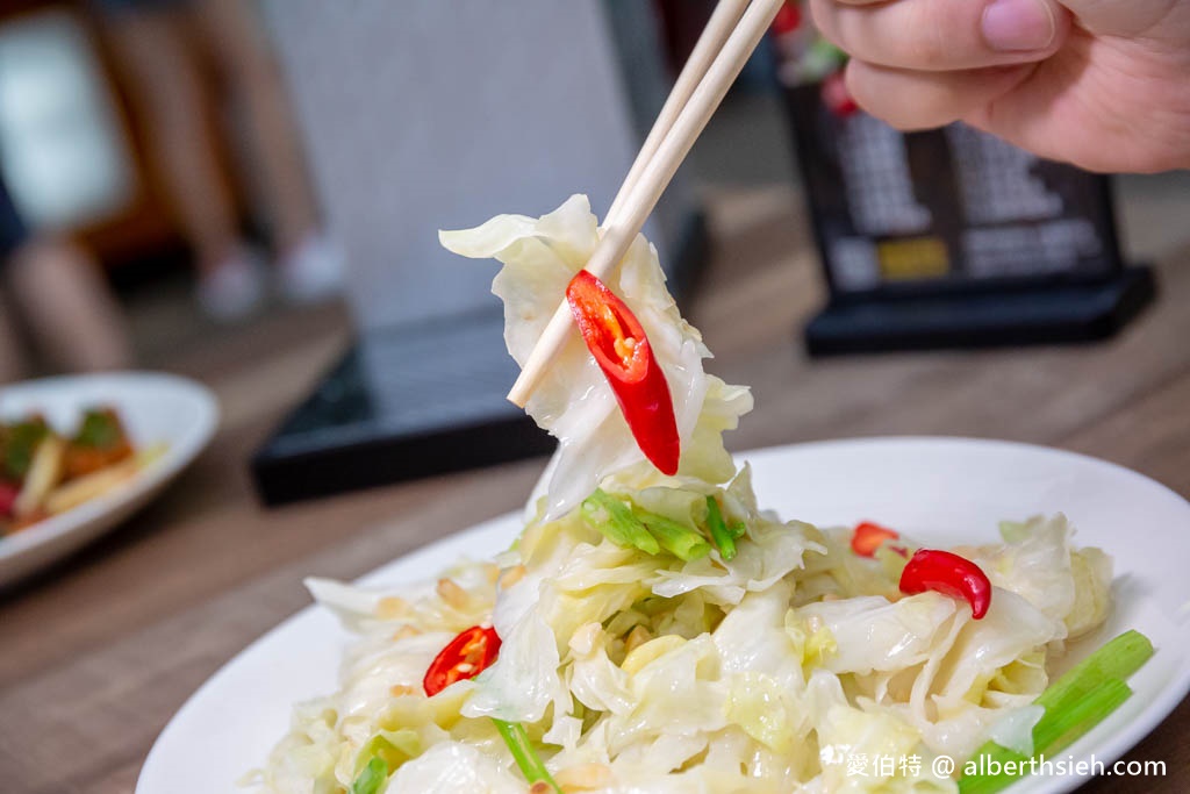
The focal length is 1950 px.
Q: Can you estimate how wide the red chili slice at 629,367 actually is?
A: 1.2 cm
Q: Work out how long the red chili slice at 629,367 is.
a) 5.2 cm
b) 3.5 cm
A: a) 5.2 cm
